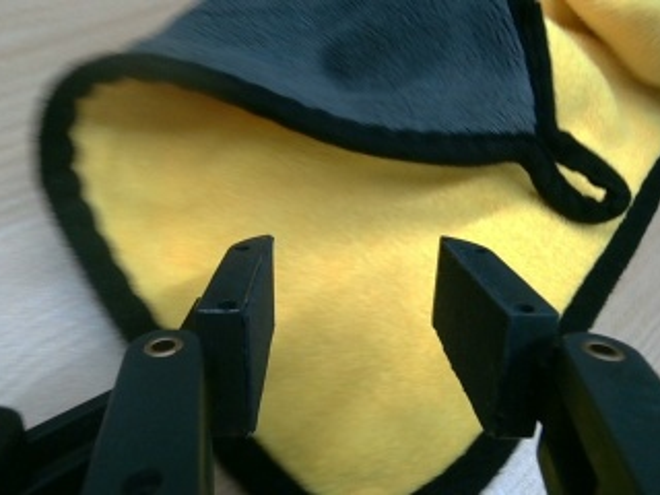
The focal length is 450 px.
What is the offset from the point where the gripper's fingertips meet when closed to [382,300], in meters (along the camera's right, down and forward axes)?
(0.010, 0.014, 0.023)

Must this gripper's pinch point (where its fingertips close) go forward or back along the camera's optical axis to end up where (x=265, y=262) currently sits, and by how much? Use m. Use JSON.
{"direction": "back", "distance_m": 0.023}

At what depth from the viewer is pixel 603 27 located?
21.5cm

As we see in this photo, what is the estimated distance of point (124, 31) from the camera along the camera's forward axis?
0.166m

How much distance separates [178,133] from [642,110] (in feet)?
0.695

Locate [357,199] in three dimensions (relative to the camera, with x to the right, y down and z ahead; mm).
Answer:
(9, -16, 150)

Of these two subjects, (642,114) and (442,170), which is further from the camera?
(642,114)

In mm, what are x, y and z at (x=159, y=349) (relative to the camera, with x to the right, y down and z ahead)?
(-26, 16, 68)

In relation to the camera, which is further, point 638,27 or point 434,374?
point 638,27

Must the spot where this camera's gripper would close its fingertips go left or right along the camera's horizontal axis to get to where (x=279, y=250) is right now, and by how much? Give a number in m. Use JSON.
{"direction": "left", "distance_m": 0.021}

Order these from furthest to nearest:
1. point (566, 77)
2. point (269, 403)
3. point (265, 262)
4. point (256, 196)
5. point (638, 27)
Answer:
point (638, 27), point (566, 77), point (256, 196), point (269, 403), point (265, 262)

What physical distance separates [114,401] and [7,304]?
0.267 ft

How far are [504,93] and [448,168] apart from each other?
3.0 centimetres

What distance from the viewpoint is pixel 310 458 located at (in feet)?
0.372

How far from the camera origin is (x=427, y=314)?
5.23 inches

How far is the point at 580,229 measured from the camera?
170 mm

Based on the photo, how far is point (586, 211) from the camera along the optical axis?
16.9cm

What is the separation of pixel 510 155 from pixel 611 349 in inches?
3.87

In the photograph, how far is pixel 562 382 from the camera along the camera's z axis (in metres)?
0.067

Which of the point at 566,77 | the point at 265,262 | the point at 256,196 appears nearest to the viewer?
the point at 265,262

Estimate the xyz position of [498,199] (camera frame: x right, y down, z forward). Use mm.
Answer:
(61, -18, 164)

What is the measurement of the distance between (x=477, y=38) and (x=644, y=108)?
0.406 ft

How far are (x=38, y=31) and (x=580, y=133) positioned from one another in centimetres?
21.5

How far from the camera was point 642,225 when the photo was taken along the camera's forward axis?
180mm

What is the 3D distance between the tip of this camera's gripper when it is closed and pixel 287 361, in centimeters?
3.6

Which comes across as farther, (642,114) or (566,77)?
(642,114)

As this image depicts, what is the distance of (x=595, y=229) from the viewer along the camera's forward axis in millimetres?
172
